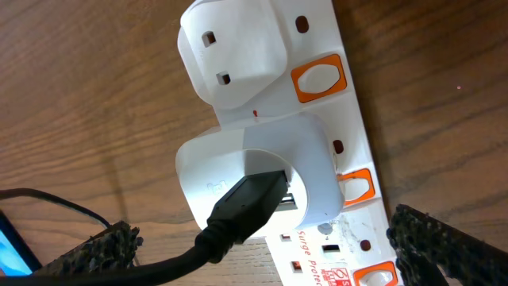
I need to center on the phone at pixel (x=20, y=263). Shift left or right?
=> left
